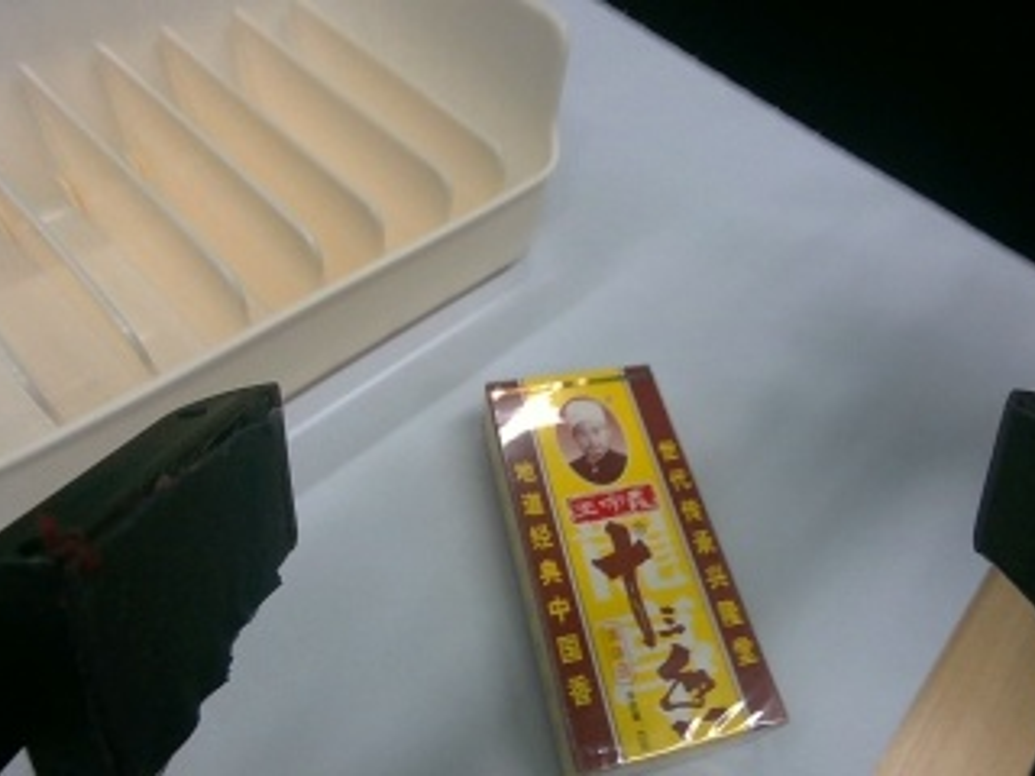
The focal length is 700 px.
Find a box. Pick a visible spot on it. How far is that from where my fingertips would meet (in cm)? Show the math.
Where the fingertips would meet: pixel (629, 435), depth ~ 11.4 cm
Box: pixel (661, 690), depth ~ 18.4 cm
Forward = object depth - fingertip depth = 18.4 - 11.4 = 7.0 cm
Right of the fingertips ~ 1.5 cm
Down from the fingertips ~ 7.2 cm
Distance = sqrt(forward**2 + right**2 + down**2) = sqrt(7.0**2 + 1.5**2 + 7.2**2) = 10.2 cm
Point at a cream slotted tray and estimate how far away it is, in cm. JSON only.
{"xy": [208, 182], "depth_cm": 22.6}
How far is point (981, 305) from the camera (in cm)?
33.4
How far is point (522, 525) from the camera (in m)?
0.20
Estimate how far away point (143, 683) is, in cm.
6.0
